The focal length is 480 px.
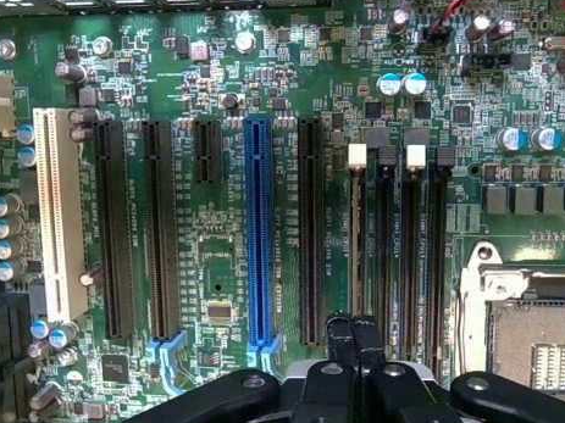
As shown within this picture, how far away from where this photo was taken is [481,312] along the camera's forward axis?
188mm

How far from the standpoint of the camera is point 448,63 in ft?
0.576

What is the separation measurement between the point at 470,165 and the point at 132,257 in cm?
14.2

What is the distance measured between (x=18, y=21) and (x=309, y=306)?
16.6cm

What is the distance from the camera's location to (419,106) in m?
0.179

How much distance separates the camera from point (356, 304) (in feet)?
0.635

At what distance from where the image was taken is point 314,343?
0.640 feet

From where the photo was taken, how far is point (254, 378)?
106mm

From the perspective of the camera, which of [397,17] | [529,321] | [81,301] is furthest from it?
[81,301]

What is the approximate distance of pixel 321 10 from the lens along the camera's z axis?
0.179 meters

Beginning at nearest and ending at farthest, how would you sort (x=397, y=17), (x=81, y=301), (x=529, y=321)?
(x=397, y=17) < (x=529, y=321) < (x=81, y=301)

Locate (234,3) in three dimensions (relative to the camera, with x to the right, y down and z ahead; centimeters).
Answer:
(-1.8, -8.0, 18.0)

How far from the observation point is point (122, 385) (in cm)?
21.7

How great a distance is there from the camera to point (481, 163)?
0.590ft

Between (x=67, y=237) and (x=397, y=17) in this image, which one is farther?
(x=67, y=237)

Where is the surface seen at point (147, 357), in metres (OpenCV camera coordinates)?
(-0.058, 0.063, 0.213)

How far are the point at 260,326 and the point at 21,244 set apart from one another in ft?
0.356

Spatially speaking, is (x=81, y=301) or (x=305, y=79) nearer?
(x=305, y=79)

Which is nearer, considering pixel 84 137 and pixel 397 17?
pixel 397 17

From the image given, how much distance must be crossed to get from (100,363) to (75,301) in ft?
0.113

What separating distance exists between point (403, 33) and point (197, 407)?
14.7 centimetres

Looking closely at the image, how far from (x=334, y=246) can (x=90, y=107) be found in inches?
4.49

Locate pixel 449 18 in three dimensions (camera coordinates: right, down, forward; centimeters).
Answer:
(6.2, -7.2, 17.2)
